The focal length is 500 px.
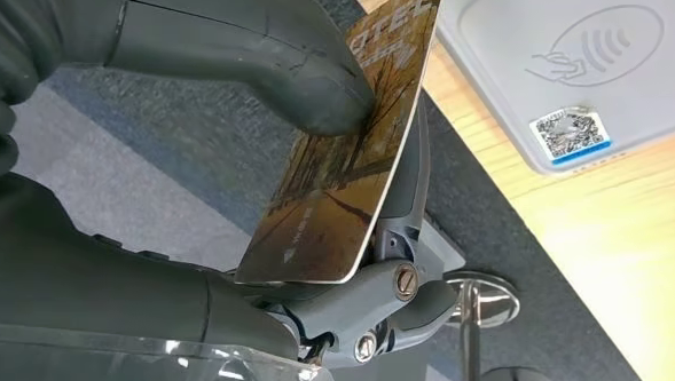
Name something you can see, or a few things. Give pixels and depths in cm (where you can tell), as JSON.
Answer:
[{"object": "reader", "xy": [602, 39], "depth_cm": 15.6}, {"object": "card", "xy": [354, 142]}]

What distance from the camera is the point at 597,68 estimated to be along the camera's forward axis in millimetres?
163

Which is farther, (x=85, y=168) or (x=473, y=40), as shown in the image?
(x=85, y=168)

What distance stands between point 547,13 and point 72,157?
1618 mm

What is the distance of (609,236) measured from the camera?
264mm

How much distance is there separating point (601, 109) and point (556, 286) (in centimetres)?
158.3

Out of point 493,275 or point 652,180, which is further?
point 493,275

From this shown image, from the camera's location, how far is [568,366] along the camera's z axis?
1981mm

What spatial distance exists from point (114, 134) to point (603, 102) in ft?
4.746

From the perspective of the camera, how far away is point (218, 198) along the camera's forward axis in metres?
1.557

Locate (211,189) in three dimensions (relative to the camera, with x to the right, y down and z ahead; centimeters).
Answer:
(-38.6, -0.4, 153.0)

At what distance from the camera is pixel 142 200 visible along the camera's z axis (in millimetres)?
1624

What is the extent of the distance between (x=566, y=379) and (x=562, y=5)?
90.28 inches

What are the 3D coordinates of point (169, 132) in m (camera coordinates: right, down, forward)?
(-0.464, -0.162, 1.370)

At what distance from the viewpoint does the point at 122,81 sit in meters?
1.265

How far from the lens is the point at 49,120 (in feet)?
4.650

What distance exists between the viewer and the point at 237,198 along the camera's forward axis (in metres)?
1.543
